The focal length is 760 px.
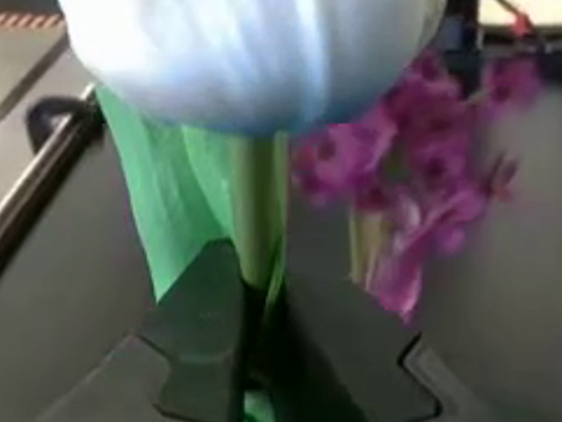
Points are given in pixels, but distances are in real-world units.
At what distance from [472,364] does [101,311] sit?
0.920 feet

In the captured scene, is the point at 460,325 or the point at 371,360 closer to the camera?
the point at 371,360

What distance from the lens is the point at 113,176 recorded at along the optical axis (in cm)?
73.9

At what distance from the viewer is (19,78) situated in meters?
2.644

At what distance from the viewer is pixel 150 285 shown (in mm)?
621

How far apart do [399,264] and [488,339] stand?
0.213 metres

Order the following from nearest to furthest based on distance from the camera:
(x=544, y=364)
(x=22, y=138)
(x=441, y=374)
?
(x=441, y=374) < (x=544, y=364) < (x=22, y=138)

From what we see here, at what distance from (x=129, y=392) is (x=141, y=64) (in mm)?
38

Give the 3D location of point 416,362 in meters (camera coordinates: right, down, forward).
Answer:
(0.012, 0.014, 0.072)

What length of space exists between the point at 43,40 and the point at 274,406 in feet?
9.752

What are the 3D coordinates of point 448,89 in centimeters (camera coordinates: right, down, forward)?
(7.5, -5.6, 35.3)

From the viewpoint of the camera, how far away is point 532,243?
0.631 metres

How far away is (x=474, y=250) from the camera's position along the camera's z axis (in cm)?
63.0

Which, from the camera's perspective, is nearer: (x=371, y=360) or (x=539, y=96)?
(x=371, y=360)

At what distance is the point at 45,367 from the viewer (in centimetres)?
56.5

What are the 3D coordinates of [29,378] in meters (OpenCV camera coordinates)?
(-0.189, 0.126, 0.559)

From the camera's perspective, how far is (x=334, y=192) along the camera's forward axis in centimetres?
33.9

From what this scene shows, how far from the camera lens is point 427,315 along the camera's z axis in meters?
0.583

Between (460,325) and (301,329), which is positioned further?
(460,325)

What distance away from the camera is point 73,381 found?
0.555m

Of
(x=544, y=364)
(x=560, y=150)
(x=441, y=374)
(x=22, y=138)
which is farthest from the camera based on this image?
(x=22, y=138)

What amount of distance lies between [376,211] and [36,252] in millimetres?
398

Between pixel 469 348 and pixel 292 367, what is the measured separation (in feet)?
1.635
